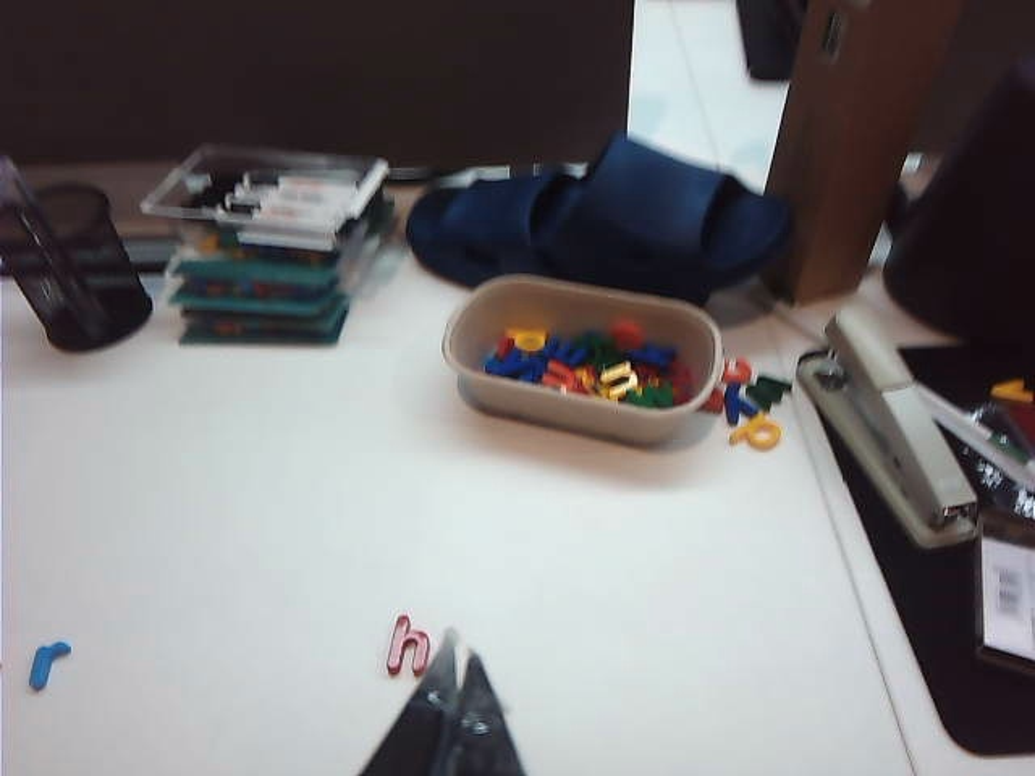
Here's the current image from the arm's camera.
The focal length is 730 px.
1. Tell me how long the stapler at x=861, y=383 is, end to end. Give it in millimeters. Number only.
156
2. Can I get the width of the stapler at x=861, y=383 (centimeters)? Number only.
5
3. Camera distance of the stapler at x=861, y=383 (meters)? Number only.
0.48
